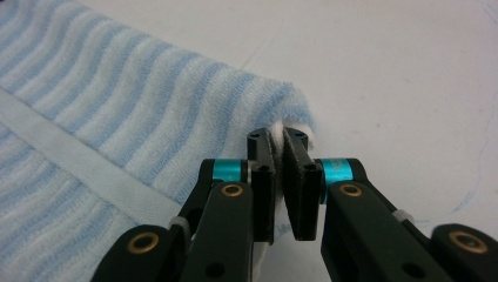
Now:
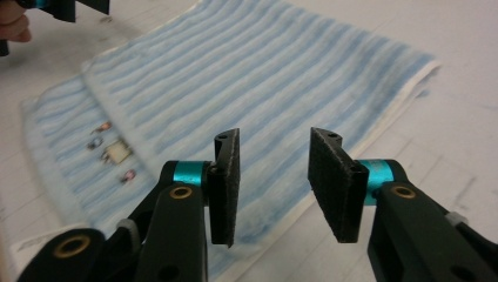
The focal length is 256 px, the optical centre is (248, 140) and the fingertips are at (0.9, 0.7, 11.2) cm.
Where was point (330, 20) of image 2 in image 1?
[163, 44]
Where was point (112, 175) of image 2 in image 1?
out of view
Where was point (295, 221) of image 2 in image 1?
out of view
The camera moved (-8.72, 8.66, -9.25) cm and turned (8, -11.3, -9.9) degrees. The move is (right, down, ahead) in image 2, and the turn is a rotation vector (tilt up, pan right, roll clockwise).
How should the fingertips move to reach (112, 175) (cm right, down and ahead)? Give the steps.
In image 1: out of view, so can't triangulate
Depth by eye ≈ 18.4 cm
Right of the camera = (x - centre x) * depth / focal length = (112 - 248) * 18.4 / 256 = -9.8 cm
Down from the camera = (y - centre y) * depth / focal length = (175 - 140) * 18.4 / 256 = 2.5 cm
From the fingertips = (right, down, depth) - fingertips = (-9.8, 2.5, 18.4) - (0.9, 0.7, 11.2) = (-10.7, 1.8, 7.2) cm
Between the fingers? no
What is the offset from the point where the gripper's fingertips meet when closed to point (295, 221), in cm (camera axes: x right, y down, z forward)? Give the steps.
In image 1: out of view, so can't triangulate
Depth by eye ≈ 14.8 cm
Right of the camera = (x - centre x) * depth / focal length = (295 - 248) * 14.8 / 256 = 2.7 cm
Down from the camera = (y - centre y) * depth / focal length = (221 - 140) * 14.8 / 256 = 4.7 cm
From the fingertips = (right, down, depth) - fingertips = (2.7, 4.7, 14.8) - (0.9, 0.7, 11.2) = (1.8, 4.0, 3.6) cm
Between the fingers? no
